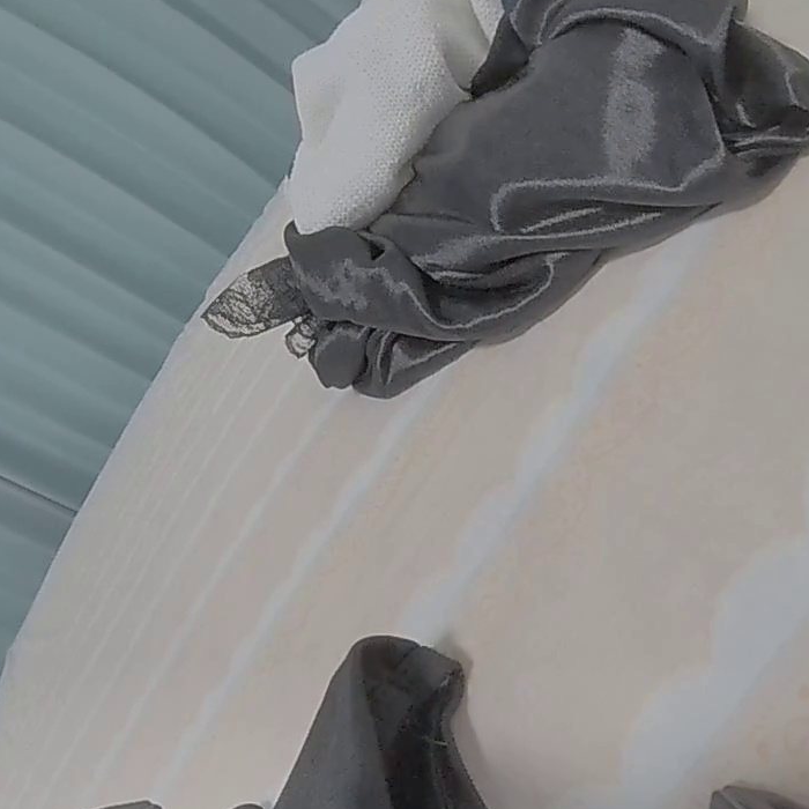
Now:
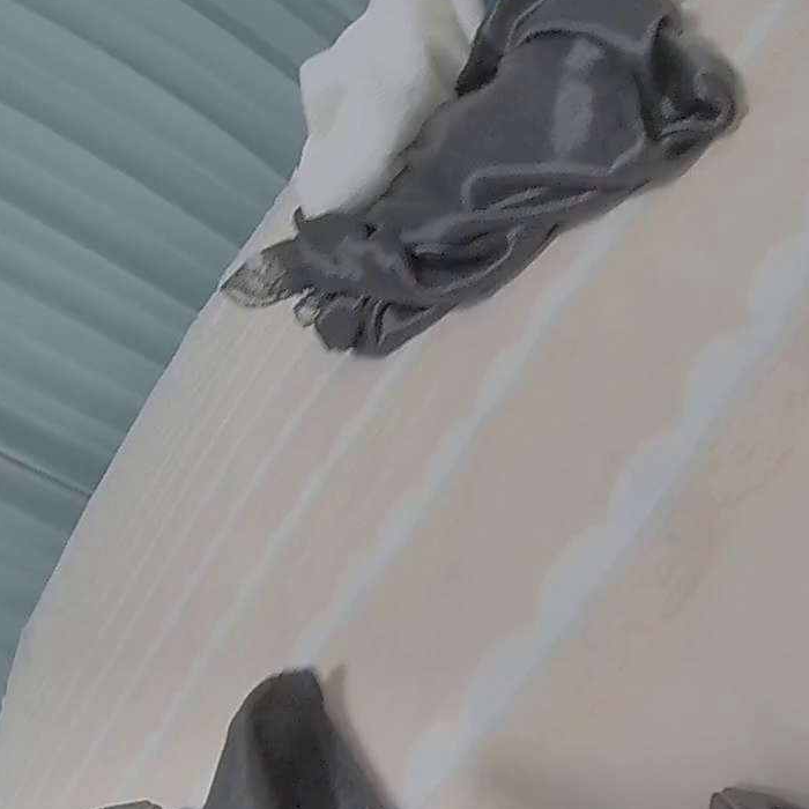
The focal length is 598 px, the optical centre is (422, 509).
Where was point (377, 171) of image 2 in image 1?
[382, 181]
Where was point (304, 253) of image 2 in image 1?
[297, 275]
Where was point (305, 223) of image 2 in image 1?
[298, 240]
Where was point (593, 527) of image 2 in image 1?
[687, 665]
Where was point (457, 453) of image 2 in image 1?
[492, 535]
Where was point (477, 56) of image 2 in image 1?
[501, 50]
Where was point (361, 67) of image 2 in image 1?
[362, 62]
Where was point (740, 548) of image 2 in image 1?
out of view
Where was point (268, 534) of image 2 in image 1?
[262, 600]
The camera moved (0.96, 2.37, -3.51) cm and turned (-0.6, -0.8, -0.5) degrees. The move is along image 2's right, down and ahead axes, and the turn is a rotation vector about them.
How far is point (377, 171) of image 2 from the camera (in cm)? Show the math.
Match in image 1: (382, 181)
Lens distortion: too large to triangulate
Depth: about 26.0 cm
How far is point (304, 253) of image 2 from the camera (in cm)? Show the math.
Match in image 1: (297, 275)
Lens distortion: too large to triangulate
Depth: about 27.6 cm
